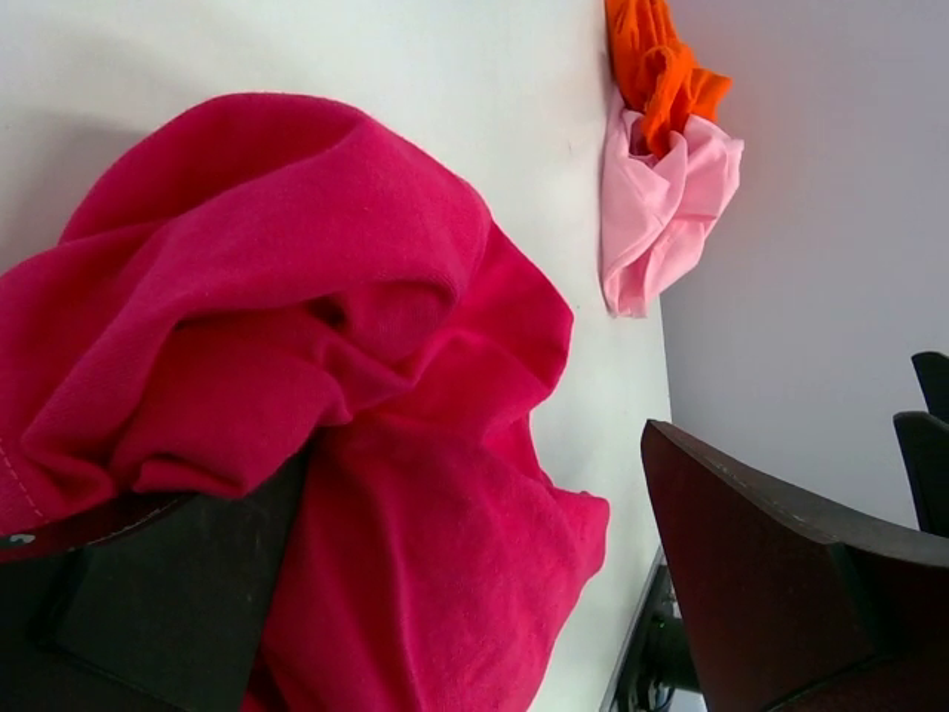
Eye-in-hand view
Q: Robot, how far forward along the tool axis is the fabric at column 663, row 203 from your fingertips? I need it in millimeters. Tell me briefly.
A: Close to 342 millimeters.
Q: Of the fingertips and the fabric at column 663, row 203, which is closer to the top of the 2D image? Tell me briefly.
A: The fabric at column 663, row 203 is closer to the top edge than the fingertips.
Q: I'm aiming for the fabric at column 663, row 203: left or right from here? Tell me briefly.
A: Hmm, right.
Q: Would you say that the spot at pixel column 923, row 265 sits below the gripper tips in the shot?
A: No.
